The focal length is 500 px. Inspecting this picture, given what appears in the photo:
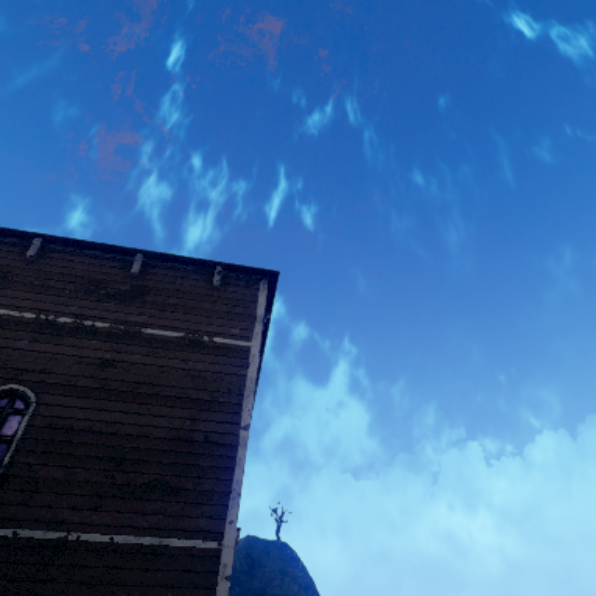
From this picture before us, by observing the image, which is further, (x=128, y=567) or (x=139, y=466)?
(x=139, y=466)

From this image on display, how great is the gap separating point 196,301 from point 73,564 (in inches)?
214

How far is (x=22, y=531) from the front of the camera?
24.9 ft

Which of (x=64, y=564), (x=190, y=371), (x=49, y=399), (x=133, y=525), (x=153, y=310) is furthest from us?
(x=153, y=310)

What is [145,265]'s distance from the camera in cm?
1177

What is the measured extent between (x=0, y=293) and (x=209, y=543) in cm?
656

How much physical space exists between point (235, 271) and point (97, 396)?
419cm

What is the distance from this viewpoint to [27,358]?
9.64m

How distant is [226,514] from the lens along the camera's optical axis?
8.15 metres

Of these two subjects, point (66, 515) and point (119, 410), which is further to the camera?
point (119, 410)

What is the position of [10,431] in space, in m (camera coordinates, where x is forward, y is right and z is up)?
(13.37, -7.17, -3.41)

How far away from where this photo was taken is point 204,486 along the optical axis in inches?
331

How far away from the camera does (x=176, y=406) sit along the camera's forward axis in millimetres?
9362

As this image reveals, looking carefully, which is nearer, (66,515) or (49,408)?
(66,515)

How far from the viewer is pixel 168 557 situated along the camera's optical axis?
300 inches

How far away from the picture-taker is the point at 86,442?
866 centimetres

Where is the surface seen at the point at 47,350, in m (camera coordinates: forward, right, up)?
(9.79, -4.59, -1.00)

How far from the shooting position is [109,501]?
806 cm

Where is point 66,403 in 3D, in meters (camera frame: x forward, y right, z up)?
(9.10, -3.96, -1.86)

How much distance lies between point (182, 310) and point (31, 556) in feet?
16.7

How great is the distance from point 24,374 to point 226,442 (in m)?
3.81

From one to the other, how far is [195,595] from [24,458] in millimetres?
3489

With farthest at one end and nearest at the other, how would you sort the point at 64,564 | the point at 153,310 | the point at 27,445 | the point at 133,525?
the point at 153,310, the point at 27,445, the point at 133,525, the point at 64,564
